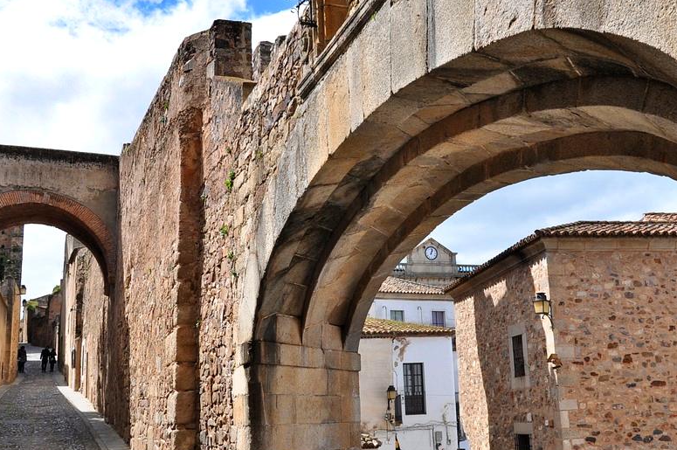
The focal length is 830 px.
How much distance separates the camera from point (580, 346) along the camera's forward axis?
13988mm

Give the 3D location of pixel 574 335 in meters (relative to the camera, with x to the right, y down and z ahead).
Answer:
(4.00, 1.88, 14.06)

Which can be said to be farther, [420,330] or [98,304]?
[420,330]

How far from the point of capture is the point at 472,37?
398 centimetres

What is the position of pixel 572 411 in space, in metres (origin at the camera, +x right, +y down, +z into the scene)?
(3.88, 3.08, 13.76)

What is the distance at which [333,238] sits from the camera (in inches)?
281

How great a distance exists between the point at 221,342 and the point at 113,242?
339 inches

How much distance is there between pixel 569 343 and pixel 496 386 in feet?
10.8

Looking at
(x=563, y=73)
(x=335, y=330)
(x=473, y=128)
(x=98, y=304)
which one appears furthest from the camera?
(x=98, y=304)

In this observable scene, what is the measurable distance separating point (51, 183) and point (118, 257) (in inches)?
79.7

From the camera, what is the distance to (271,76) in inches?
290

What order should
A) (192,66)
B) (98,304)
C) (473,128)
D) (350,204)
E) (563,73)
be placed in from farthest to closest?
(98,304) > (192,66) > (350,204) > (473,128) > (563,73)

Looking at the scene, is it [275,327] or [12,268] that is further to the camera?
[12,268]

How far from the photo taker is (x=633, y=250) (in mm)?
14402

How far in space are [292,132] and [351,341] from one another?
270cm

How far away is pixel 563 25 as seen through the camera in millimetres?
3333

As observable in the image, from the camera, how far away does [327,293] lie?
308 inches

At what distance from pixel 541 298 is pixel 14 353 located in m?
26.2

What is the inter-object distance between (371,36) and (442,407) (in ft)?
70.1

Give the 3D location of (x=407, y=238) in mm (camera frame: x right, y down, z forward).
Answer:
(595, 120, 7169)

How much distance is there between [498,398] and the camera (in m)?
16.8

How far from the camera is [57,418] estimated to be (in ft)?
55.1
